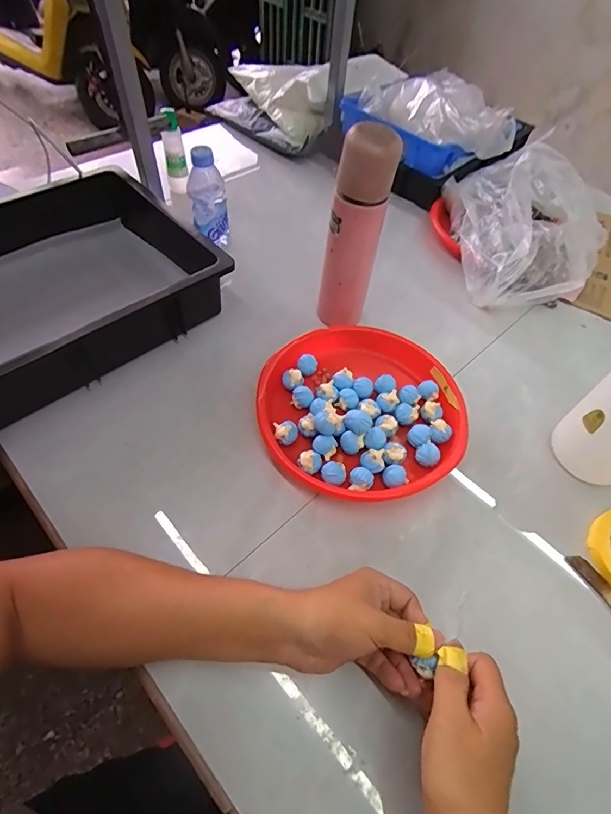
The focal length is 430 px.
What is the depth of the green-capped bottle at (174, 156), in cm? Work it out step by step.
Endpoints: (167, 107), (181, 194)
Physical size ≈ 15.6 cm
Apparent size = √((181 − 167)² + (194 − 107)²) = 88 px
Depth = focal length × physical size / apparent size = 430 × 15.6 / 88 = 76.2 cm
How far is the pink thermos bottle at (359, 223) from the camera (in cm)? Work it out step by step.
Endpoints: (378, 122), (334, 325)
Physical size ≈ 26.2 cm
Apparent size = √((378 − 334)² + (325 − 122)²) = 208 px
Depth = focal length × physical size / apparent size = 430 × 26.2 / 208 = 54.2 cm
